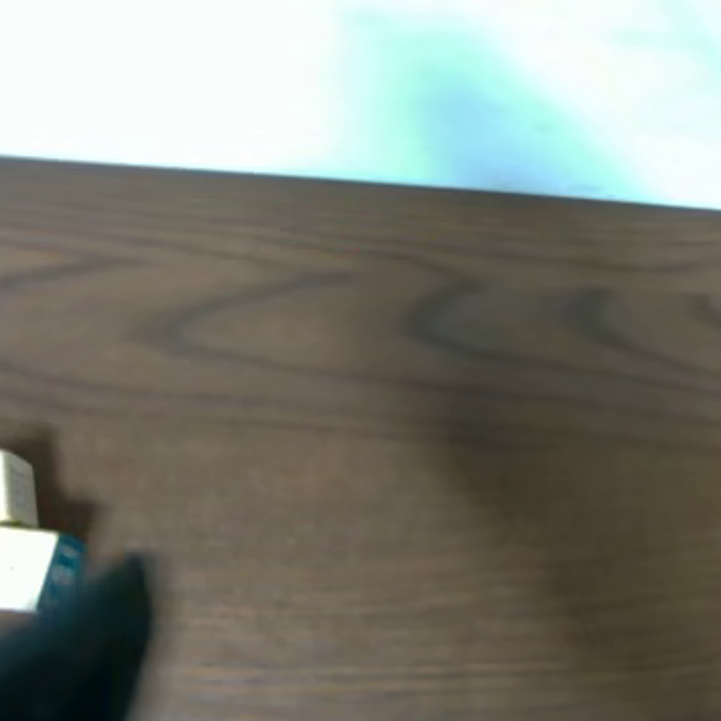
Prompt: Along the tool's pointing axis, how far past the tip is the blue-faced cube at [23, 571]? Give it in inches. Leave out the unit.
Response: 5.0

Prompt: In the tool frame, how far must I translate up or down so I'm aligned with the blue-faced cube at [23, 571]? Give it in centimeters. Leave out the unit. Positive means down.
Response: 11.0

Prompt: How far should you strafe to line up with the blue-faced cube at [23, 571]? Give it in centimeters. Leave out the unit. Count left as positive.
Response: 16.6

